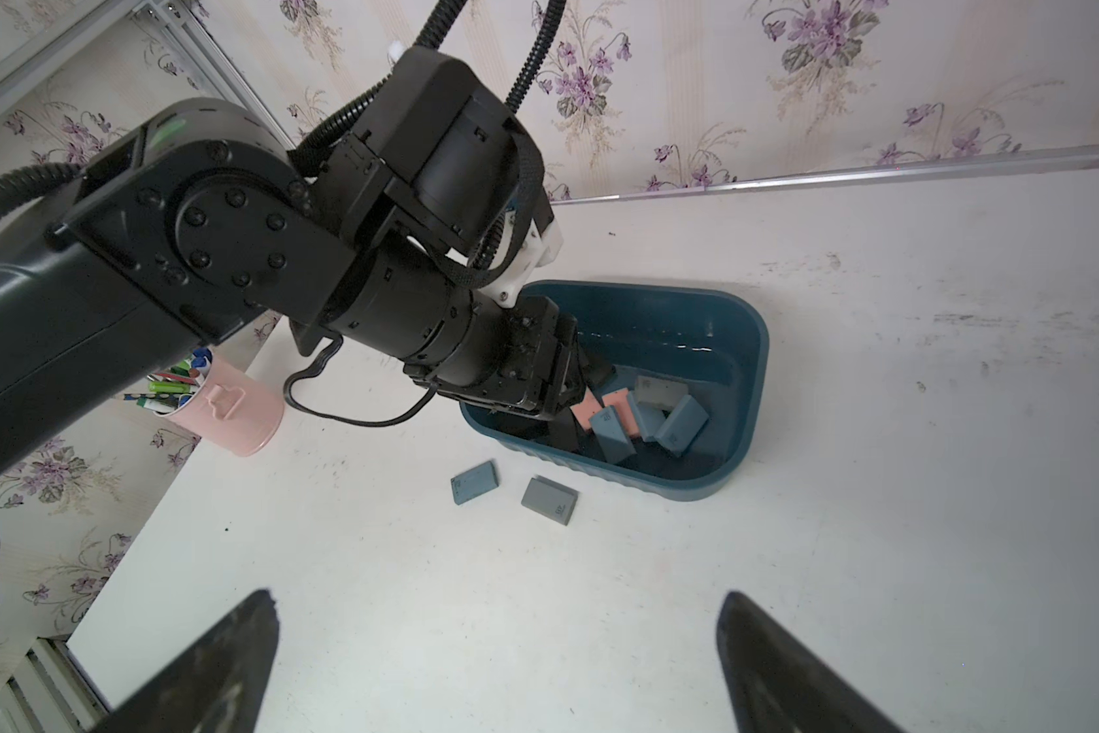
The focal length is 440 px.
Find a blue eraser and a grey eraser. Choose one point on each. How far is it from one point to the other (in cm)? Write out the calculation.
Blue eraser: at (687, 419), depth ≈ 36.6 cm
Grey eraser: at (547, 497), depth ≈ 39.0 cm
Offset across the image ≈ 13.2 cm
Depth offset = 39.0 - 36.6 = 2.4 cm
Straight-line distance = √(offset across the image² + depth offset²) = √(13.2² + 2.4²) = 13.4 cm
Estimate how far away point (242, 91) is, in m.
0.691
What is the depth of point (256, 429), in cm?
57.8
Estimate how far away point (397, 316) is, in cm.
20.8
